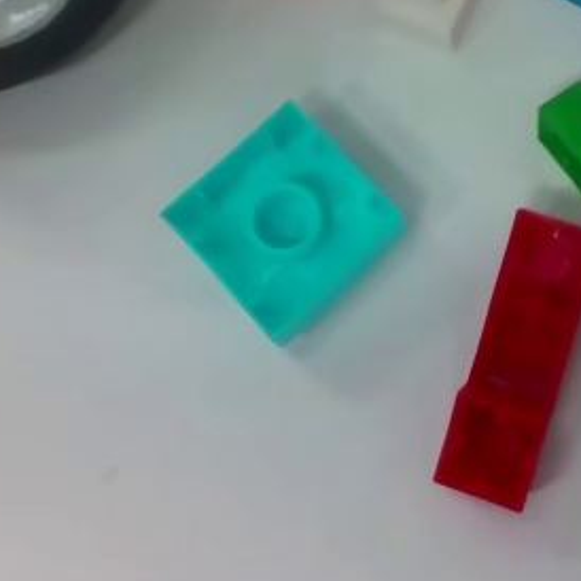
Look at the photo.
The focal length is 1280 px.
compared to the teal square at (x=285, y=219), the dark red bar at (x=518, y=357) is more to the right in this shot.
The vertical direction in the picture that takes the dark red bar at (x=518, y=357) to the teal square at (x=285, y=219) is up.
